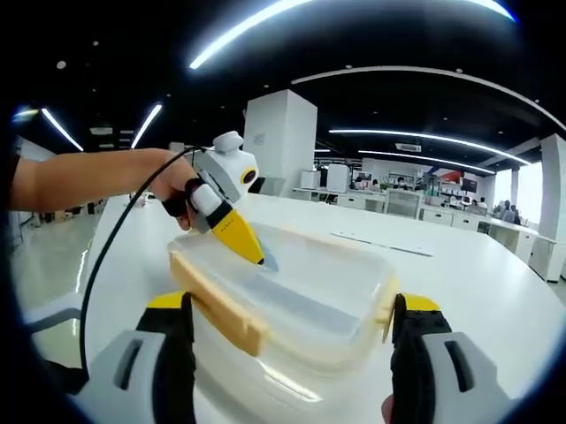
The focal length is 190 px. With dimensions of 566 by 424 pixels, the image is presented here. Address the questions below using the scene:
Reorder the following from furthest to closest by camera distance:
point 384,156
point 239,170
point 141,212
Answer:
point 384,156, point 141,212, point 239,170

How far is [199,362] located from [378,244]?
0.46 metres

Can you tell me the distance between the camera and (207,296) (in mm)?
91

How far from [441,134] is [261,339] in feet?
17.69

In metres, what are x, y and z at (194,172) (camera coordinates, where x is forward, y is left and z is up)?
(0.192, 0.116, 0.049)

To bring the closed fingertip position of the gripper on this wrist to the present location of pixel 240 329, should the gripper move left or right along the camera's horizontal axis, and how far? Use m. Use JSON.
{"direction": "left", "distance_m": 0.036}

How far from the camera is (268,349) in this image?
6.7 centimetres

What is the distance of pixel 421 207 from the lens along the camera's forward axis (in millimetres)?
1875

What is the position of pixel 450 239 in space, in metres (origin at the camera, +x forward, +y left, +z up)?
(0.507, -0.584, -0.092)

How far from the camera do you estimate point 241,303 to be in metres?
0.08

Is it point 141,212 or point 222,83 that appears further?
point 222,83

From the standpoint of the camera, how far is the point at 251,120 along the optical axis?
330.0 cm

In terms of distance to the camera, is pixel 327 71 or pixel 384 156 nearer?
pixel 327 71

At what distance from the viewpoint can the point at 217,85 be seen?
2.62 meters

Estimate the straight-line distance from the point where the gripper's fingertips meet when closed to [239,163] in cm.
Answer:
17.3

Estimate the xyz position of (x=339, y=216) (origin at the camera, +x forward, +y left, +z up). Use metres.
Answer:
(0.794, -0.198, -0.008)

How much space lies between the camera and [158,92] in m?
2.33

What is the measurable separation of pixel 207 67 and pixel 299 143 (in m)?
2.17

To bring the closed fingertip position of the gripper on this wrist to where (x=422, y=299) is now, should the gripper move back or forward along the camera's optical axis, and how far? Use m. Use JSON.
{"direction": "back", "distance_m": 0.046}

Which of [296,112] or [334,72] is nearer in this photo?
[334,72]

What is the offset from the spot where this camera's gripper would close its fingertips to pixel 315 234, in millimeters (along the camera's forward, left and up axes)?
(384, -49, 1)

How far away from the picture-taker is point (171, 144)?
4495mm

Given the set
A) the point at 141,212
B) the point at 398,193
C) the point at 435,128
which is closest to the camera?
the point at 141,212

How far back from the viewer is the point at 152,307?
70 mm

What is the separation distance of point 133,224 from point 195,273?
21.28 inches

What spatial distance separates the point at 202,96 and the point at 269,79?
151.1 centimetres

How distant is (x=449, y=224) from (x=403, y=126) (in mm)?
3222
